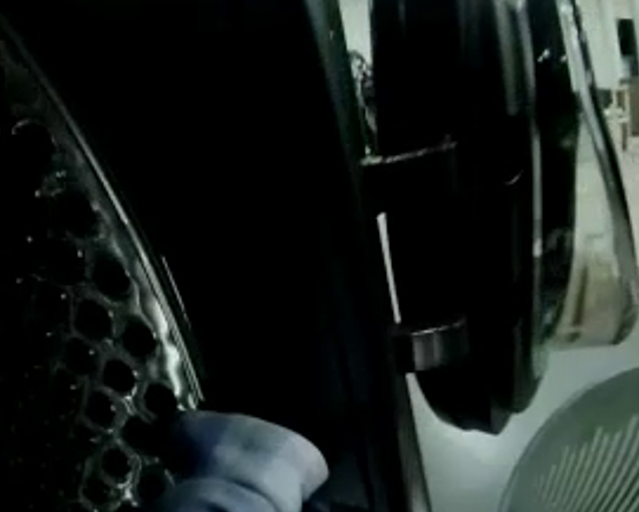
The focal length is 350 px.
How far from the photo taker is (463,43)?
122mm

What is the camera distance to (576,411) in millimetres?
248

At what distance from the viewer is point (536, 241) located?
0.513 ft

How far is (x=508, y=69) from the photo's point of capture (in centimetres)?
12.6

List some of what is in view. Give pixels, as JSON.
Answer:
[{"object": "dark-and-blue garment", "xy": [220, 499]}, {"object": "drum", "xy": [53, 355]}]

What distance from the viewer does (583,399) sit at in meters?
0.248

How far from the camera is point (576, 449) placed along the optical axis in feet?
0.863

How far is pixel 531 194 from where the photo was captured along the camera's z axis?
147mm

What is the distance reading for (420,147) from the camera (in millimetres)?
129
